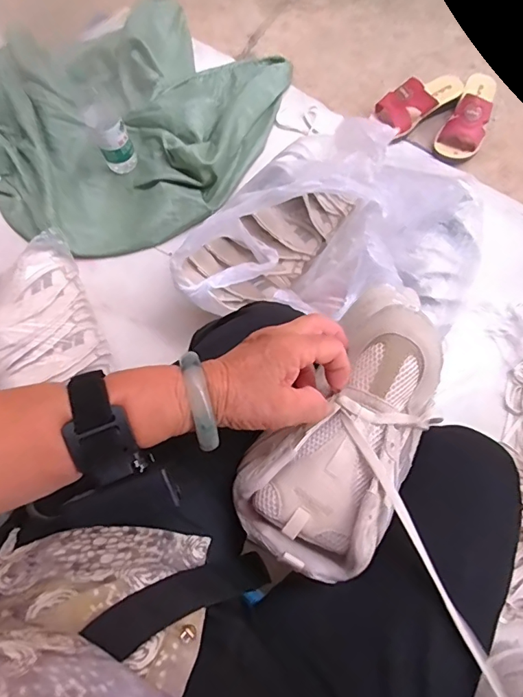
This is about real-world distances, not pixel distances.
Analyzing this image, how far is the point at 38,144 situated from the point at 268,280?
533 mm

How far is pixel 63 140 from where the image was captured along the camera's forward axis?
971 mm

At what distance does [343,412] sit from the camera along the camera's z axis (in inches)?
13.77

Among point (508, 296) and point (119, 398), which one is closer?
point (119, 398)

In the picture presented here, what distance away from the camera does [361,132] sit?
22.01 inches

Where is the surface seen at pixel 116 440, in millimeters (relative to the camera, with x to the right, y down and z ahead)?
(-85, 54, 273)

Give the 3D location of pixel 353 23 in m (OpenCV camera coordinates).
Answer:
(0.218, -0.768, 1.103)

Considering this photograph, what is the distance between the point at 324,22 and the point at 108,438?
1.198m

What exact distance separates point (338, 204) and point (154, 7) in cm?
68.0

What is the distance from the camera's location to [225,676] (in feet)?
0.867

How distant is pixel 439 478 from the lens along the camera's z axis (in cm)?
43.1

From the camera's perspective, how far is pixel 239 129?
93.5cm

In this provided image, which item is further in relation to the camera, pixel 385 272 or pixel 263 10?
pixel 263 10

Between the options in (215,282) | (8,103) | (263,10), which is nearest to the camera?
(215,282)

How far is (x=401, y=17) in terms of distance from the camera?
1112mm

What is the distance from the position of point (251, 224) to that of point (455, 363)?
422 millimetres

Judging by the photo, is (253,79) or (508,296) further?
(253,79)

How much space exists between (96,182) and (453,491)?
87.0 centimetres

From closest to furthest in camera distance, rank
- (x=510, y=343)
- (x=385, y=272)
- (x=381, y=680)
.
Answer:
1. (x=381, y=680)
2. (x=385, y=272)
3. (x=510, y=343)

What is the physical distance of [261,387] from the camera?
29.5cm

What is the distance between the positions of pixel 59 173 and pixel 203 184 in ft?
1.013

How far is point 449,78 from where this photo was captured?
1007mm

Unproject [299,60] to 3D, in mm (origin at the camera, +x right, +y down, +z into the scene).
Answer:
(85, -645, 1046)
